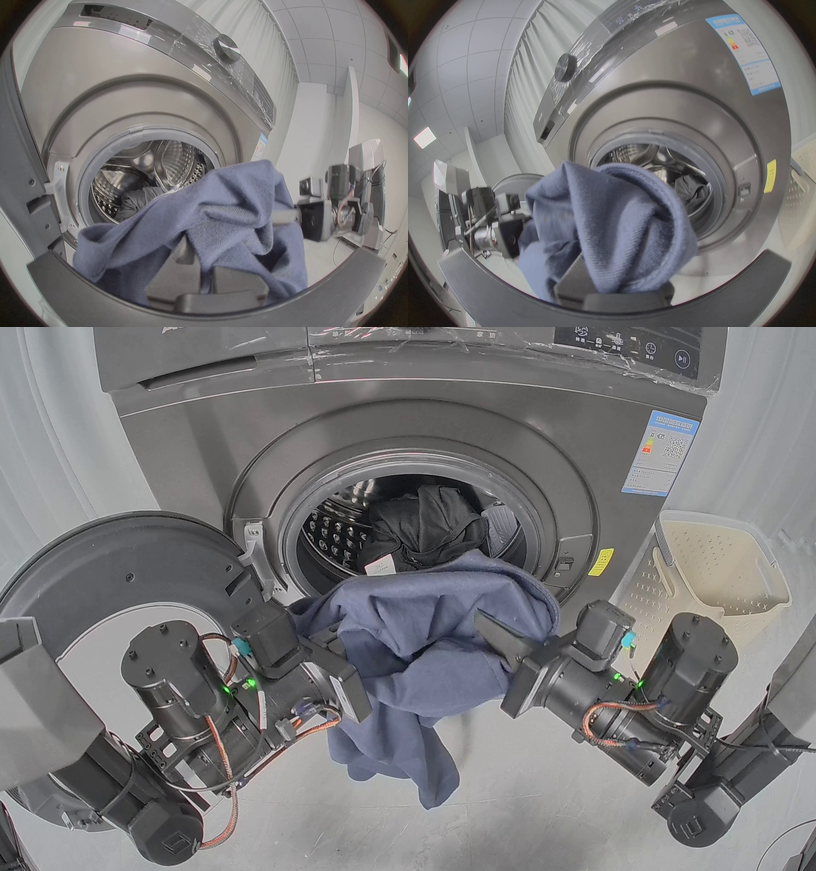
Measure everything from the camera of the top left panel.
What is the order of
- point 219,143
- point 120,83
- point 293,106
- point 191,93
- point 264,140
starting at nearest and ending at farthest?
1. point 120,83
2. point 191,93
3. point 219,143
4. point 264,140
5. point 293,106

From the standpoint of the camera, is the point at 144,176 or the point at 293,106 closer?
the point at 144,176

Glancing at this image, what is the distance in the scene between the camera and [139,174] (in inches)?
17.12

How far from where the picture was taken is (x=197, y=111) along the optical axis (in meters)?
0.186

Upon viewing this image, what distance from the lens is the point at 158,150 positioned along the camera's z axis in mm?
437

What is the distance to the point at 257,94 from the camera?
237 mm

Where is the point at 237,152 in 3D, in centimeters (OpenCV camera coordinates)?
(8.6, -3.0, 28.4)

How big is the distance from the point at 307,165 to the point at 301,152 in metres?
0.266

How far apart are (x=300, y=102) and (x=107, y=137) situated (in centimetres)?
315.1

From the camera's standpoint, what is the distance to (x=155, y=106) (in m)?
0.146

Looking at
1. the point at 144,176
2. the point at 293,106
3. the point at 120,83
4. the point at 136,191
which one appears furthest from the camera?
the point at 293,106

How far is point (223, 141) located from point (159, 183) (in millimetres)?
382

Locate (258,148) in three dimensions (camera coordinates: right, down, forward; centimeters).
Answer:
(17.2, -4.7, 33.5)

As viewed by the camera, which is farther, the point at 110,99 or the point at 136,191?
the point at 136,191

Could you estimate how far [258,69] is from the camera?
907 millimetres

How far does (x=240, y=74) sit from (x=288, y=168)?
2.390m

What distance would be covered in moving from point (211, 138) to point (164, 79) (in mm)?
140

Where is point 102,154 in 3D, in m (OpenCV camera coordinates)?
(-0.137, -0.012, 0.119)

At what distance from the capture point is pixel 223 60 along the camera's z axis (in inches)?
5.97

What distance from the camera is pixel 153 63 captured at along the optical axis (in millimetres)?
110

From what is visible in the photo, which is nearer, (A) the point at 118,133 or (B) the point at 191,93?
(A) the point at 118,133

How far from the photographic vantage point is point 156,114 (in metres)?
0.152

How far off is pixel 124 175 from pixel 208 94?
1.427 ft
